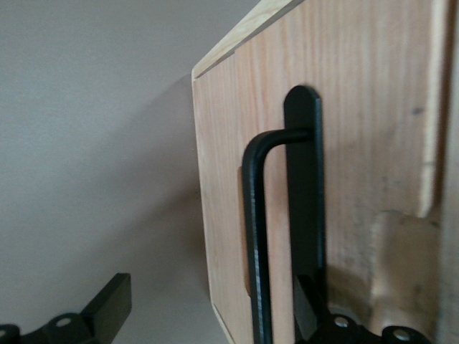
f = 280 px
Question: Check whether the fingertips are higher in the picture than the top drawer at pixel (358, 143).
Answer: no

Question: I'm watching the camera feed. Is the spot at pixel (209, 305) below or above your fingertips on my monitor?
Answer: below

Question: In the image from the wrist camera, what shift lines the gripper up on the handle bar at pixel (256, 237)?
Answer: 24 mm to the right; 27 mm up

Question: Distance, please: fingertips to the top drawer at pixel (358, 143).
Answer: 105 mm

